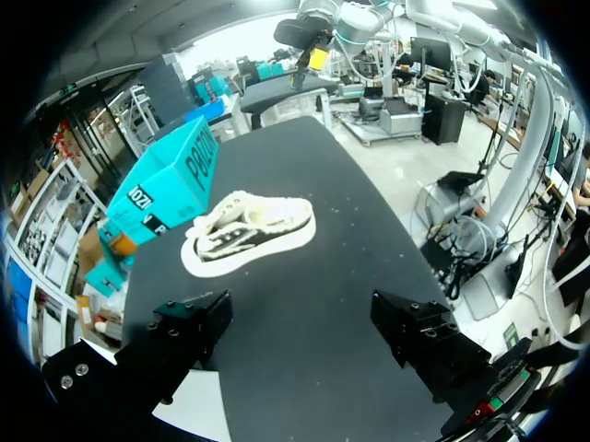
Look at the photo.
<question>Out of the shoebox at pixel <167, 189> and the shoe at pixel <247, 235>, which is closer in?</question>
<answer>That's the shoe.</answer>
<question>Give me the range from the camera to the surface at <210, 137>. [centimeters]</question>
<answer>61.6 centimeters.</answer>
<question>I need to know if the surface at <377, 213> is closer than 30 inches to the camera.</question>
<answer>yes</answer>
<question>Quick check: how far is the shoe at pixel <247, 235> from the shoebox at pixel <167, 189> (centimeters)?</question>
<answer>approx 26.1 centimeters</answer>
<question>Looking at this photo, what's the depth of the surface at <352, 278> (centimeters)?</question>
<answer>Approximately 28.1 centimeters.</answer>
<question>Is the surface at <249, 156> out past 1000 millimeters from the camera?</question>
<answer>no</answer>
